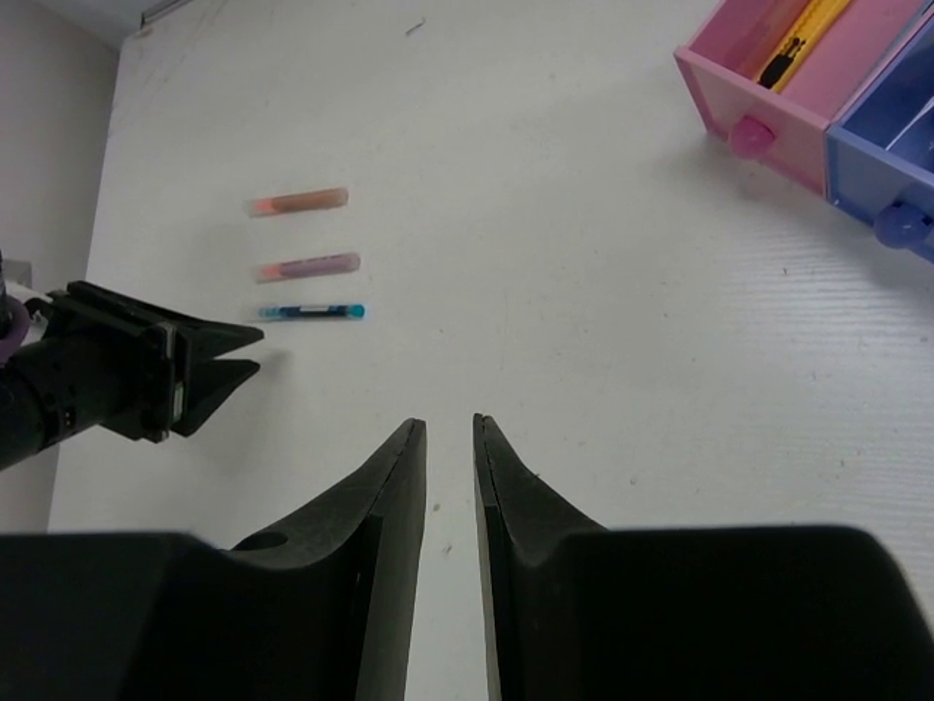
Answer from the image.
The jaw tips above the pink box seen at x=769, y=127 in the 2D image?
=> No.
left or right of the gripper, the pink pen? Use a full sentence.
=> The lateral correction needed for the pink pen is to the left.
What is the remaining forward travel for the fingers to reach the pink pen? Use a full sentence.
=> Along the tool axis, the pink pen sits beyond the tool tip by 257 mm.
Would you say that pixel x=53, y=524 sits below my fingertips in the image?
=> Yes.
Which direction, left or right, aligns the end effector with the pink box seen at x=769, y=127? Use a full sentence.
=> Relative to the end effector, the pink box falls on the right.
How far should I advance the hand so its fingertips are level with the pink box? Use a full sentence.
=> Along the gripper's pointing direction, the pink box lies ahead of the fingertips by 153 mm.
